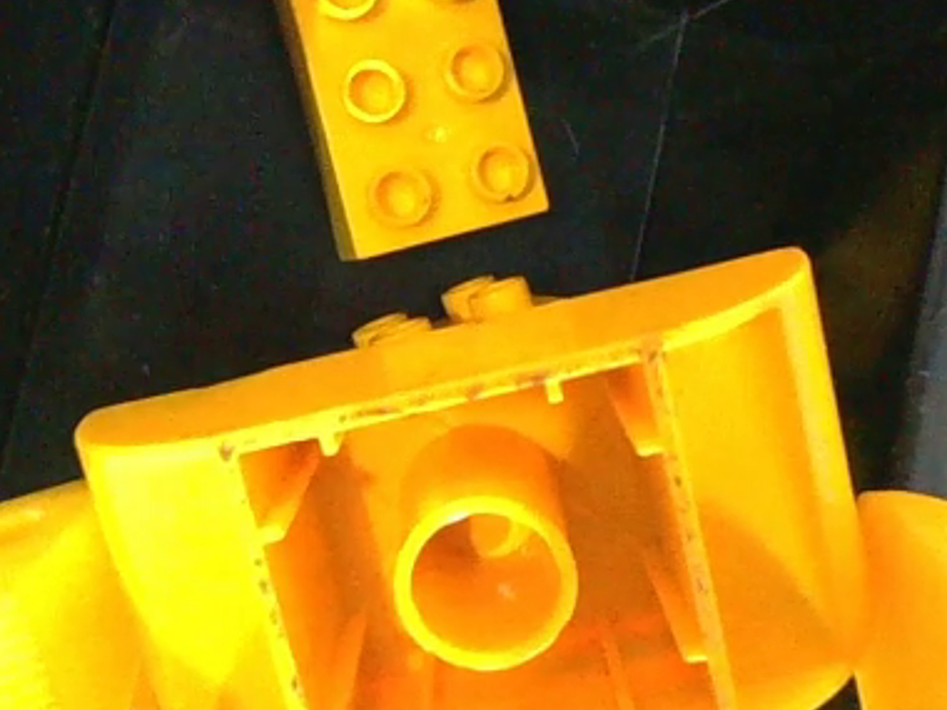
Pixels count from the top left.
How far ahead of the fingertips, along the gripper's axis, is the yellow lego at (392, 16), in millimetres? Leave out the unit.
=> 76
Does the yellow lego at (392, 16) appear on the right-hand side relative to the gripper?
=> No
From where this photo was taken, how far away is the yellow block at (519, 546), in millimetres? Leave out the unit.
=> 90
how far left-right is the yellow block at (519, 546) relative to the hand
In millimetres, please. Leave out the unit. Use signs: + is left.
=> -2
